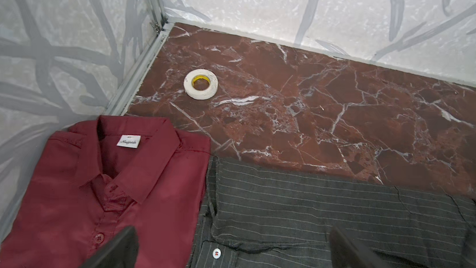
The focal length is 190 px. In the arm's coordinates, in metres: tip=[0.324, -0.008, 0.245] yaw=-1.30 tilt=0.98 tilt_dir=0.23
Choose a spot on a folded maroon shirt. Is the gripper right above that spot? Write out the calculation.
Folded maroon shirt: at (101, 193)
Spot straight below the gripper: (223, 243)
Error right in the picture ≈ -0.189 m
Error up in the picture ≈ 0.064 m
Picture right, in the arm's axes = (cos(yaw), sin(yaw)) = (cos(-1.30), sin(-1.30)) = (0.267, -0.964)
Picture up, in the arm's axes = (-sin(yaw), cos(yaw)) = (0.964, 0.267)
Move = error right × picture right + error up × picture up = -0.189 × (0.267, -0.964) + 0.064 × (0.964, 0.267) = (0.011, 0.199) m
Target = tip + move = (0.324, -0.008) + (0.011, 0.199) = (0.335, 0.191) m
Distance to move = √(0.011² + 0.199²) = 0.199 m
Lined up (within 0.02 m)? 0.199 ≥ 0.02, so no
